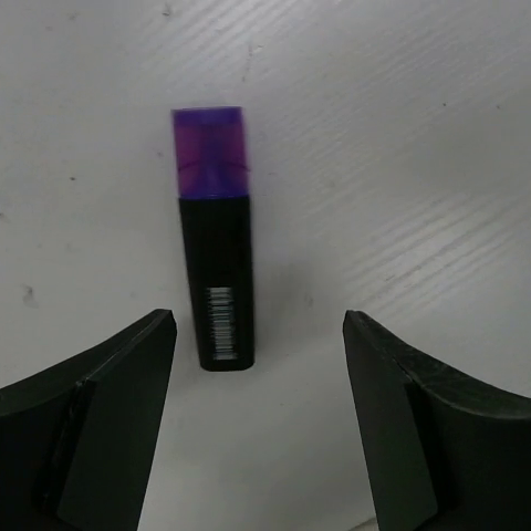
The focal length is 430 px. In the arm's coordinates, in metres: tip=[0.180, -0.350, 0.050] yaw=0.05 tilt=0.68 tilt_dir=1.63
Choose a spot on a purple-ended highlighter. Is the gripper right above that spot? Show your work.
Purple-ended highlighter: at (212, 174)
Going straight down, the gripper lands at: (260, 292)
Error right in the picture ≈ -0.017 m
Error up in the picture ≈ 0.049 m
Picture right, in the arm's axes = (cos(yaw), sin(yaw)) = (cos(0.05), sin(0.05)) = (0.999, 0.050)
Picture up, in the arm's axes = (-sin(yaw), cos(yaw)) = (-0.050, 0.999)
Move = error right × picture right + error up × picture up = -0.017 × (0.999, 0.050) + 0.049 × (-0.050, 0.999) = (-0.019, 0.048) m
Target = tip + move = (0.180, -0.350) + (-0.019, 0.048) = (0.161, -0.302) m
Length of the move = √((-0.019)² + 0.048²) = 0.052 m
Lined up (within 0.02 m)? 0.052 ≥ 0.02, so no
